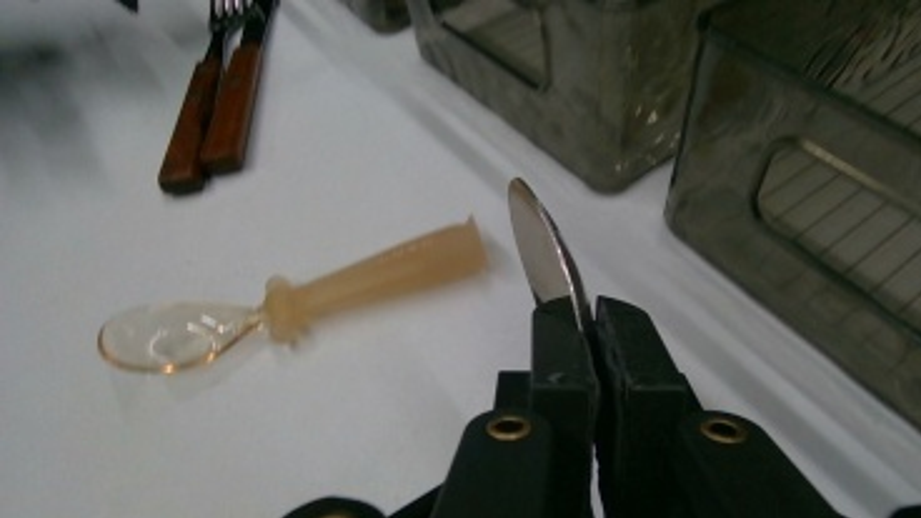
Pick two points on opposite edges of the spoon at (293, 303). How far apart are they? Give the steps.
Physical size ≈ 12.8 cm
Edges: (100, 355), (484, 252)
Size in the image = √((484 - 100)² + (355 - 252)²) = 398 px
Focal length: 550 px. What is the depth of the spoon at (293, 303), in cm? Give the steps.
Distance = focal length × physical size / size in the image = 550 × 12.8 / 398 = 17.7 cm
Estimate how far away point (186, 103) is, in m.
0.265
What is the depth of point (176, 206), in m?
0.235
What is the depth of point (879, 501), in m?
0.144
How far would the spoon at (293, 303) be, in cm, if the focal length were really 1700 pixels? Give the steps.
Distance = focal length × physical size / size in the image = 1700 × 12.8 / 398 = 54.7 cm
